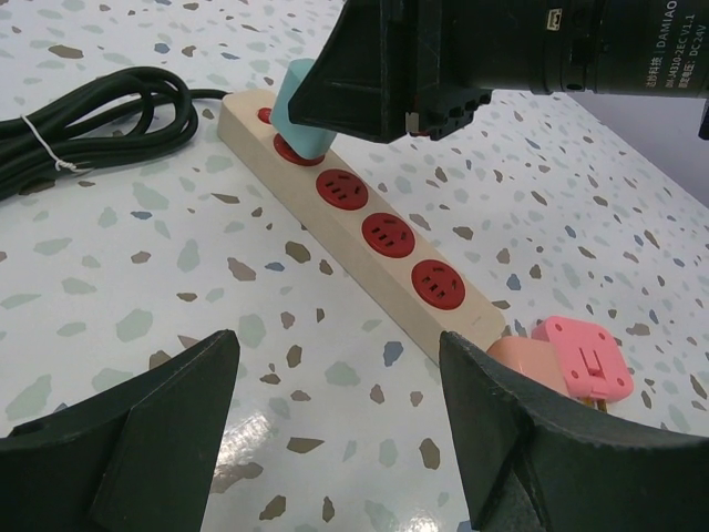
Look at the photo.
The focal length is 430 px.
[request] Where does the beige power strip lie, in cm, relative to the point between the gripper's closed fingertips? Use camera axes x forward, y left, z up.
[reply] (11.2, -4.5, 1.0)
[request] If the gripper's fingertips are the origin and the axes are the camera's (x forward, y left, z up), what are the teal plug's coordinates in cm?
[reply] (12.0, 2.3, 10.3)
